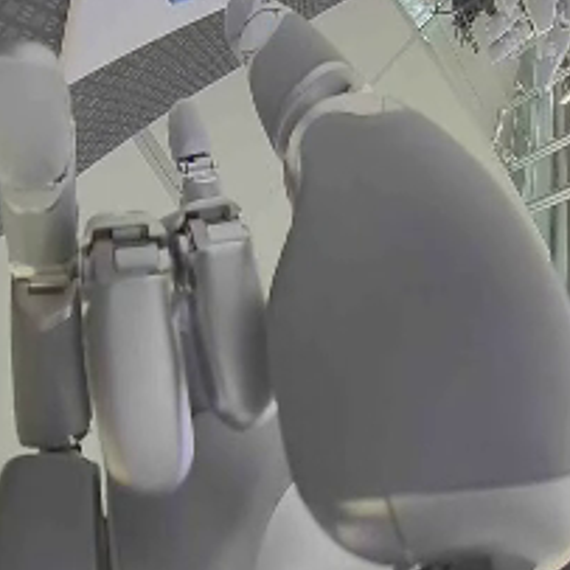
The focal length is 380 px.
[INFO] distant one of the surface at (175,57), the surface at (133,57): surface at (175,57)
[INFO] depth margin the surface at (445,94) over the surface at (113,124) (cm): 108.1
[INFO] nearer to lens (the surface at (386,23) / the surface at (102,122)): surface at (102,122)
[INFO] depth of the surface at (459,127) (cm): 135.2
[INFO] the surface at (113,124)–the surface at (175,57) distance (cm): 6.3
